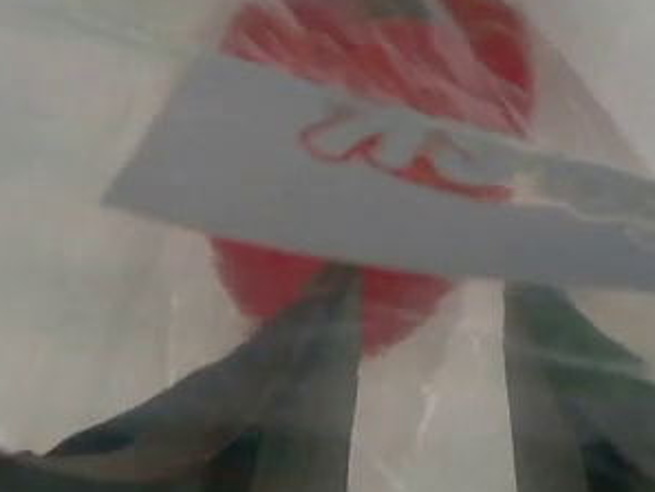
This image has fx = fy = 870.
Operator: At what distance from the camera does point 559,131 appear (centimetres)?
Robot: approximately 24.5 centimetres
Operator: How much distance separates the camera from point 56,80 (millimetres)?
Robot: approximately 228 millimetres
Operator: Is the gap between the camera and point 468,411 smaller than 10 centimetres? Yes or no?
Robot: no
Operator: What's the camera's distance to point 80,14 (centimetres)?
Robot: approximately 22.6 centimetres
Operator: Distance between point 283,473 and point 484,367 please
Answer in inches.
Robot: approximately 6.4 inches
